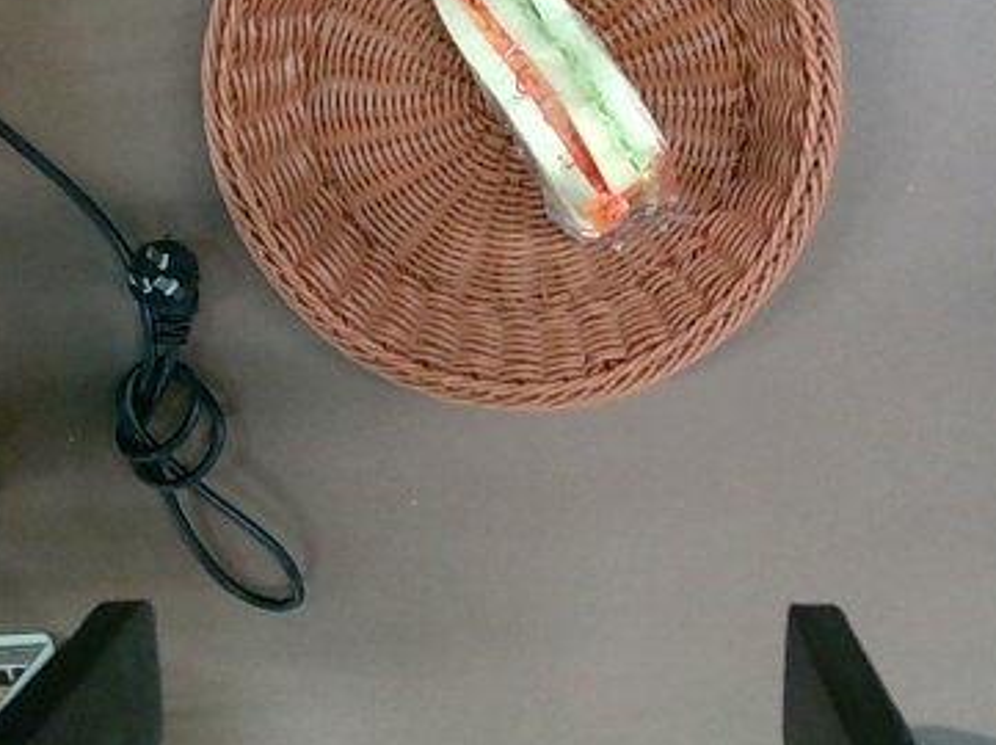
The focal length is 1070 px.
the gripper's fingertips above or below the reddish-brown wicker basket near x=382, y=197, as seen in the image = below
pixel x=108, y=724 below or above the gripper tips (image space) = below
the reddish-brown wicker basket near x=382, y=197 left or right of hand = left
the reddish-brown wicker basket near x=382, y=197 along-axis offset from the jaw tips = 15 inches
